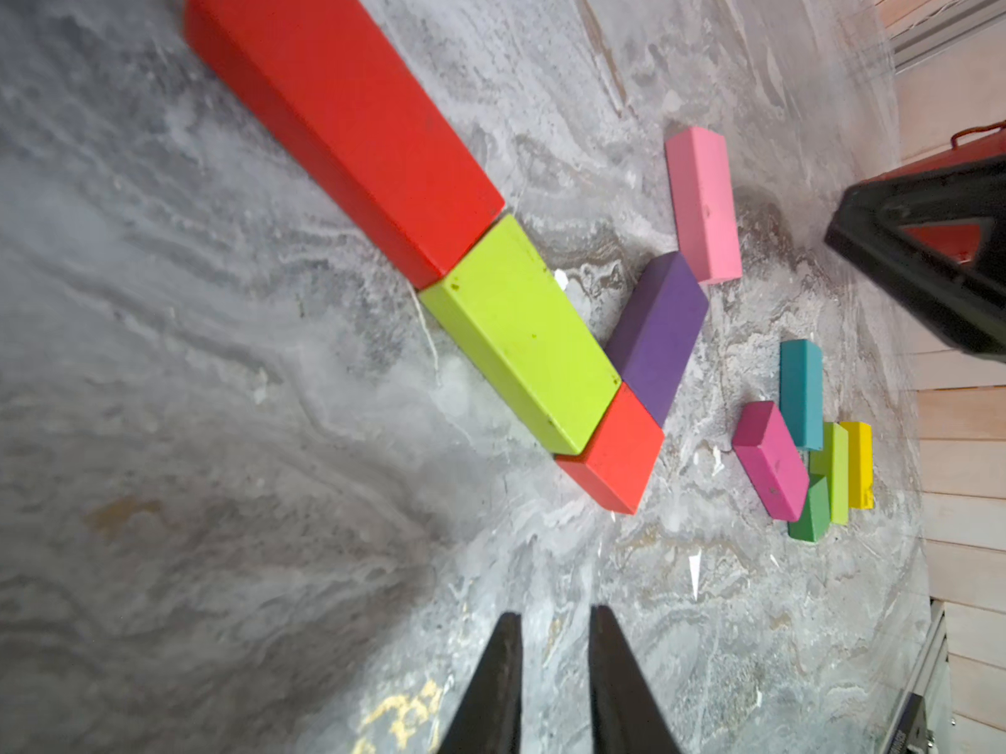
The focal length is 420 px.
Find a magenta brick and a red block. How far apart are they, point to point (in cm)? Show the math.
Magenta brick: at (762, 441), depth ≈ 20.1 cm
Red block: at (305, 58), depth ≈ 8.1 cm
Offset across the image ≈ 16.8 cm
Depth offset = 20.1 - 8.1 = 12.0 cm
Total distance = √(offset across the image² + depth offset²) = √(16.8² + 12.0²) = 20.6 cm
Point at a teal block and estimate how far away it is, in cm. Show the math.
Position in the image: (800, 352)
Opposite edges: (799, 339), (802, 447)
Size in the image = √((802 - 799)² + (447 - 339)²) = 108 px
Actual size ≈ 5.9 cm
Distance = focal length × actual size / size in the image = 420 × 5.9 / 108 = 22.9 cm
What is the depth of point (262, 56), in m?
0.077
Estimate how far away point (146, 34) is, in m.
0.077
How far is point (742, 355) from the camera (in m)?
0.223
